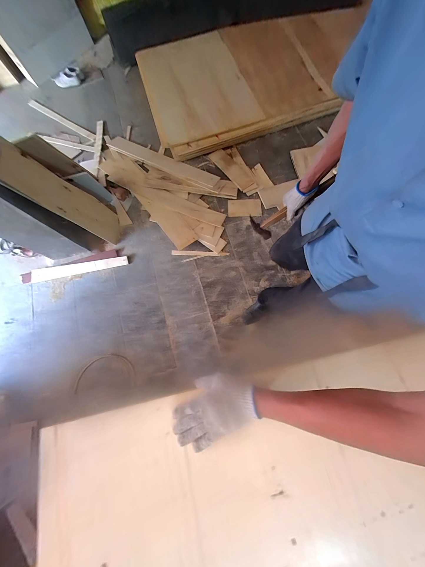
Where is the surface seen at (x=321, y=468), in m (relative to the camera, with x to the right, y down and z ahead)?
(0.223, 0.379, 0.385)

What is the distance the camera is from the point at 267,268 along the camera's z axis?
4.518 ft

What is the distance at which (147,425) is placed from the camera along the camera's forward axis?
0.42 meters

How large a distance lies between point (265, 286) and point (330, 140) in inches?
38.22

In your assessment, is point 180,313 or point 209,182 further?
point 209,182

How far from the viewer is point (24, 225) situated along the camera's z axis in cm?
103.0

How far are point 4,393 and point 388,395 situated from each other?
1904mm

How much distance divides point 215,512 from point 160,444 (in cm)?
16.3

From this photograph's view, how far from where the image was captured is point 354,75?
0.25 meters

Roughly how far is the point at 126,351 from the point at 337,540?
4.055 feet

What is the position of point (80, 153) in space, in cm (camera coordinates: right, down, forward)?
(-119.0, -116.8, 169.4)

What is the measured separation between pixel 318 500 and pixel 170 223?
1.47 m

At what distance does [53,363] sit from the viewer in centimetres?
125.9

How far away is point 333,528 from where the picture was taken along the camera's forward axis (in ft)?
1.18

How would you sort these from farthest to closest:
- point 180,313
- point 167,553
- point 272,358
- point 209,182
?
point 209,182 → point 180,313 → point 272,358 → point 167,553

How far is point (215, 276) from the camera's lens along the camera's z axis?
136.0 cm

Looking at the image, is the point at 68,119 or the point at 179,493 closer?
the point at 179,493

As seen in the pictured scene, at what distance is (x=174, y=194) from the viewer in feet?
4.77

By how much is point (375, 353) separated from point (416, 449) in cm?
30.1

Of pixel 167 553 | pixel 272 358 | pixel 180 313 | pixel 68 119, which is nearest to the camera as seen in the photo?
pixel 167 553

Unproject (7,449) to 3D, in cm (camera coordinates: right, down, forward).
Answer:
(-111.5, 90.1, 102.4)

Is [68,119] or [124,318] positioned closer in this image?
[124,318]

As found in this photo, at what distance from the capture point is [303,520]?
36.4 cm
